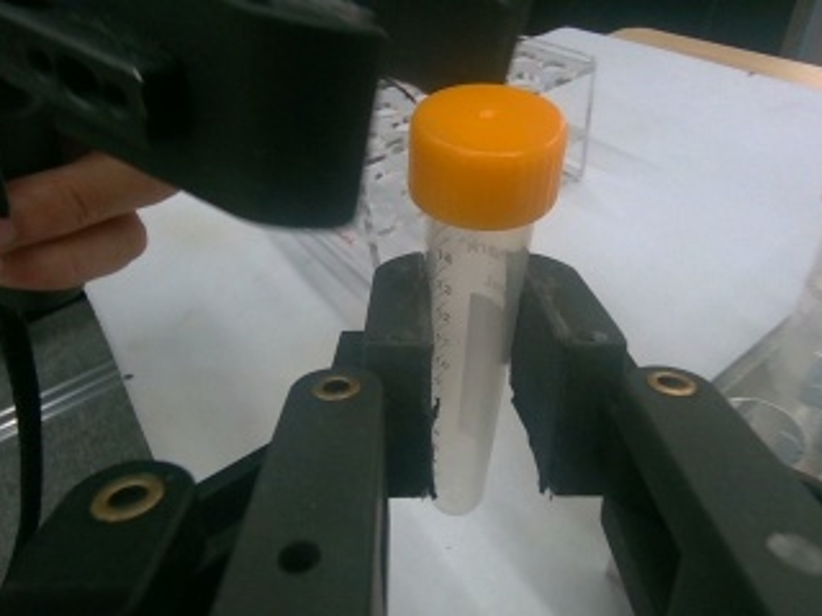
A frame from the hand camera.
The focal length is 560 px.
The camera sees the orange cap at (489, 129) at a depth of six centimetres.
